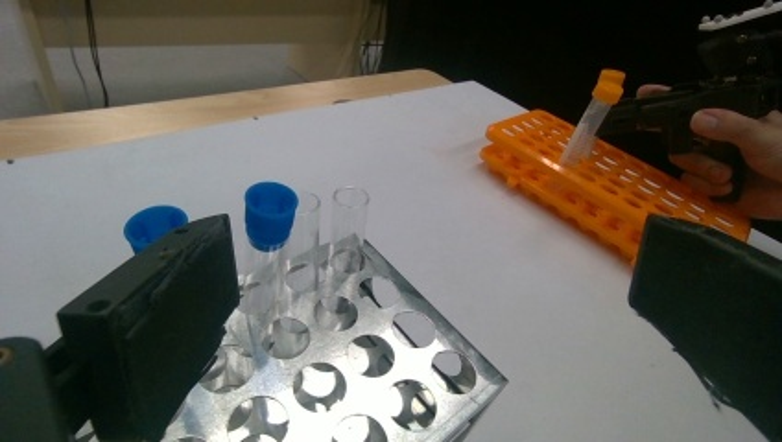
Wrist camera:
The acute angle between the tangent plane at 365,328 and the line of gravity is 89°.
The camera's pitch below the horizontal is 38°.
